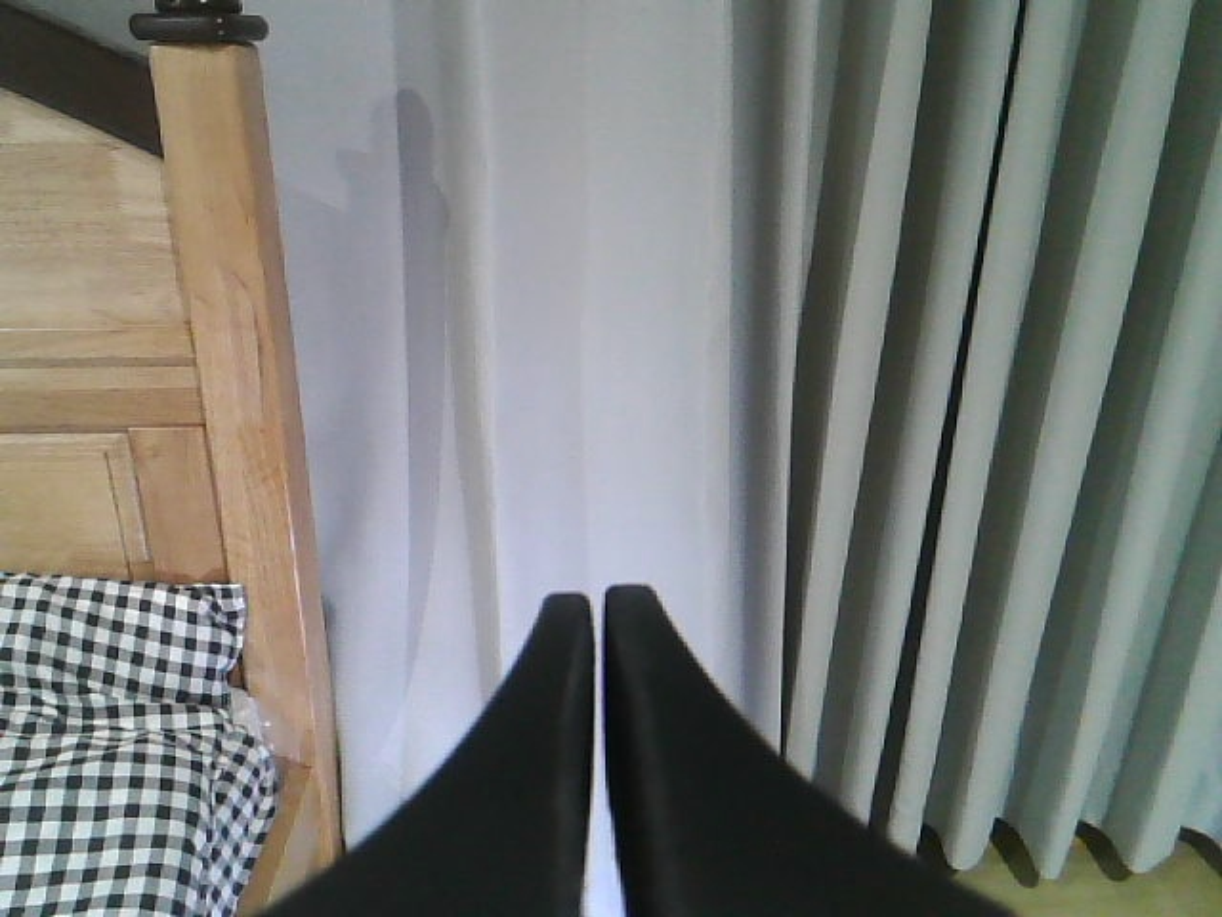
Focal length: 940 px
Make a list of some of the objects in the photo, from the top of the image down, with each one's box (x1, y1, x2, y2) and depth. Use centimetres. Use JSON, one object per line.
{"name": "gray curtain", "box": [785, 0, 1222, 877], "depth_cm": 109.9}
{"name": "wooden bed frame", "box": [0, 44, 342, 913], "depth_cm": 78.0}
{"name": "checkered bed sheet", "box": [0, 575, 277, 917], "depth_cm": 65.3}

